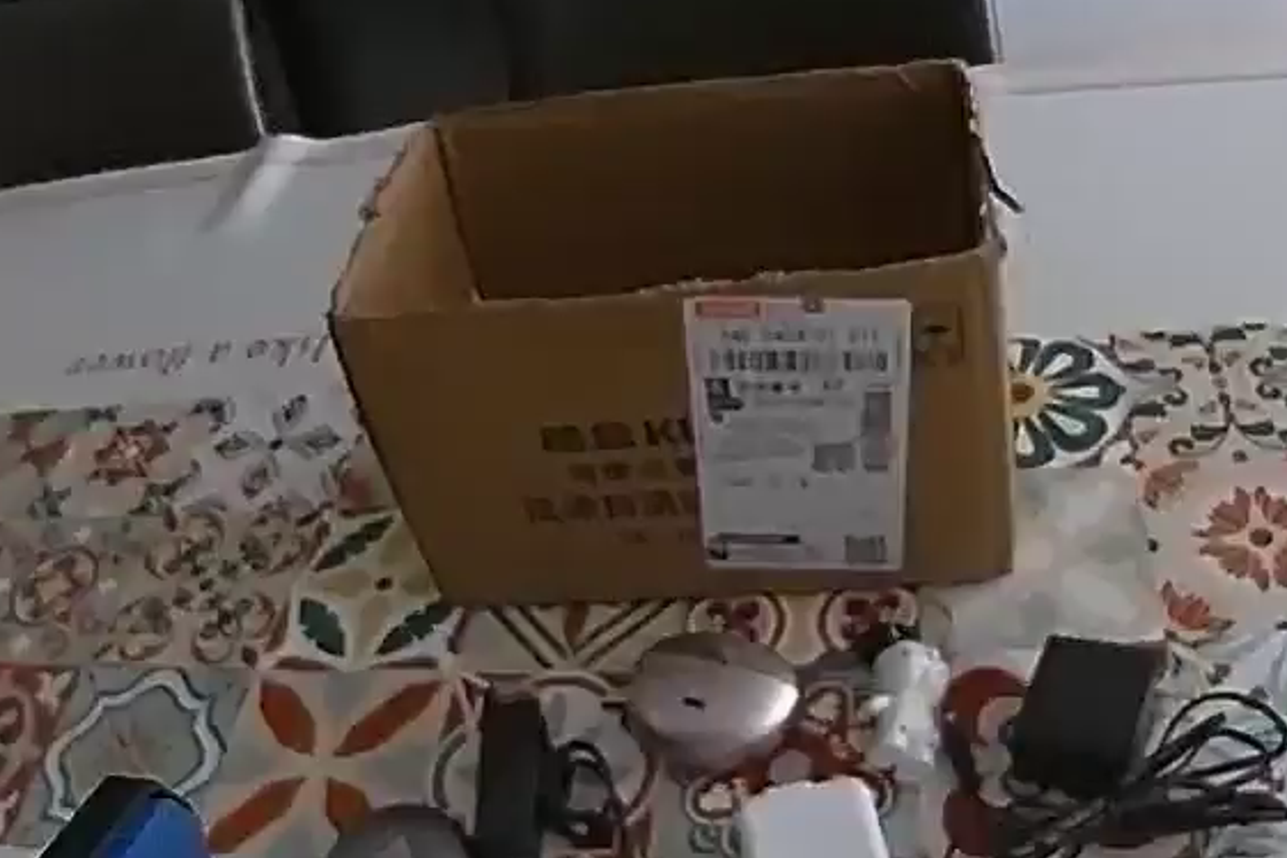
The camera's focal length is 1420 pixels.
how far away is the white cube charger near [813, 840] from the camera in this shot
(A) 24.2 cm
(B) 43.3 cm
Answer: (B) 43.3 cm
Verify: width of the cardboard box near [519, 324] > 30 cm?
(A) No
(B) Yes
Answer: (A) No
